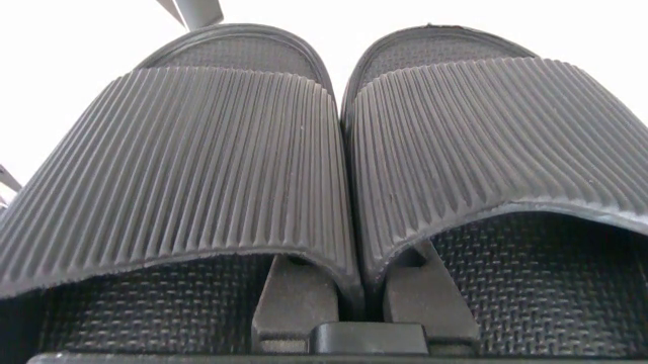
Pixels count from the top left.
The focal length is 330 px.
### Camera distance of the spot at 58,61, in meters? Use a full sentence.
The estimated depth of the spot at 58,61 from the camera is 0.570 m.

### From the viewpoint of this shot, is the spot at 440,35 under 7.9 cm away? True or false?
false

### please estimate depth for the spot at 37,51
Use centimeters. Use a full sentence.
The camera is separated from the spot at 37,51 by 57.7 cm.

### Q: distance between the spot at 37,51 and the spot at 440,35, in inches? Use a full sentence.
A straight line from the spot at 37,51 to the spot at 440,35 would be 28.6 in long.

